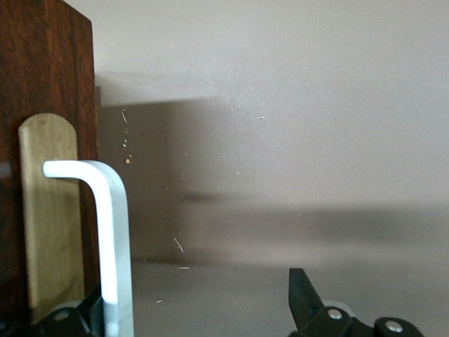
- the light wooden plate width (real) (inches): 1.0
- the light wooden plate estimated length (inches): 3.5
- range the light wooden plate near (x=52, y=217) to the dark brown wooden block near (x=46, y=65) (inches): 2.9
